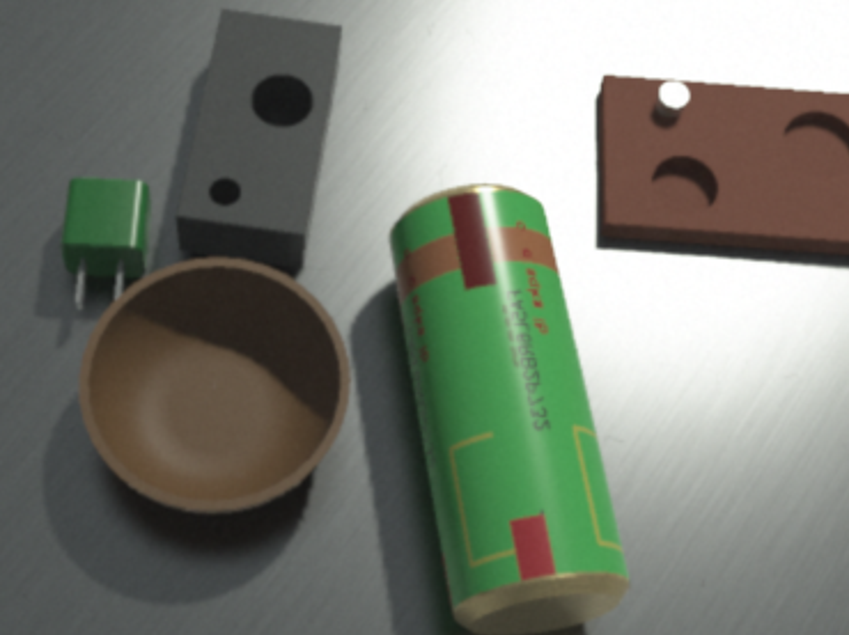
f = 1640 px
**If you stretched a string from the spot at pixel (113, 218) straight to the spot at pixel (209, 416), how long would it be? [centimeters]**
About 7.2 cm.

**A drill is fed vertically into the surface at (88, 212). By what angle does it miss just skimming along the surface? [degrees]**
About 90 deg.

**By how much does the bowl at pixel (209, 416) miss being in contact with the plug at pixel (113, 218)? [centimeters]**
About 0.7 cm.

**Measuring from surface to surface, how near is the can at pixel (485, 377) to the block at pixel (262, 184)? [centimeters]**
About 2.7 cm.

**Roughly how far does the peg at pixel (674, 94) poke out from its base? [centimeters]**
About 0.8 cm.

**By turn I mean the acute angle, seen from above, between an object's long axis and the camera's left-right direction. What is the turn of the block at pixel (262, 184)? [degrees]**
About 83 deg.

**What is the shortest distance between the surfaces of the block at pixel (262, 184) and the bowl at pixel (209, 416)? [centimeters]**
About 1.4 cm.

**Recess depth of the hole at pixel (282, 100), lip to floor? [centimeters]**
About 1.6 cm.

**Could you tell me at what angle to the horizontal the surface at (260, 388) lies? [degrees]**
About 0 deg.

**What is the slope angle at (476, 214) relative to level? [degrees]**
About 4 deg.

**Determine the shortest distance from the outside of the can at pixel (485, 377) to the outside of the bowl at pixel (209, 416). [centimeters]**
About 2.0 cm.

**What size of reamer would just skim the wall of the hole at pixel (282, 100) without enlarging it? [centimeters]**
About 2.2 cm.

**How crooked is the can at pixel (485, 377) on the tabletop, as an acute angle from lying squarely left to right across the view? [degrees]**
About 81 deg.

